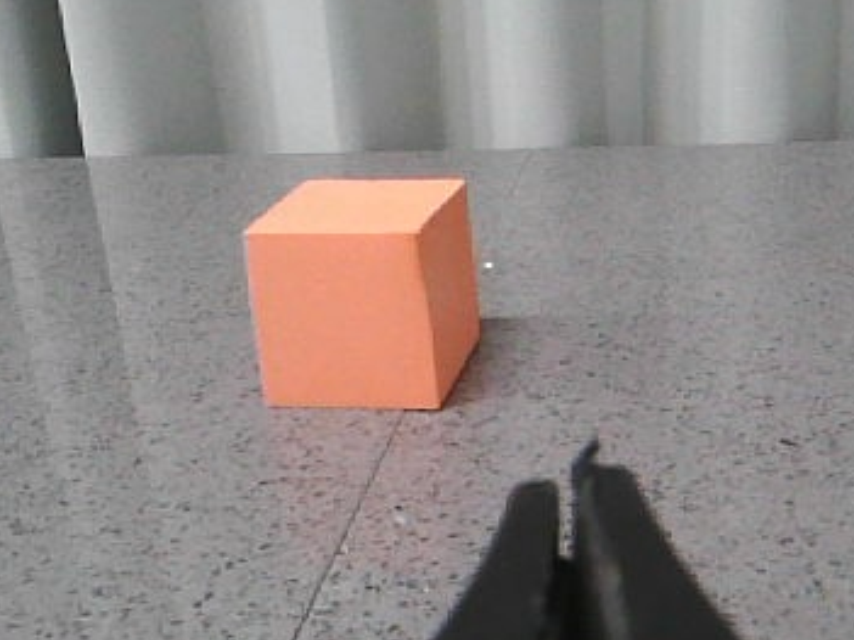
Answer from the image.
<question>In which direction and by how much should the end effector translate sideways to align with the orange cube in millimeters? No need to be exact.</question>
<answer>Something like 66 millimetres to the left.</answer>
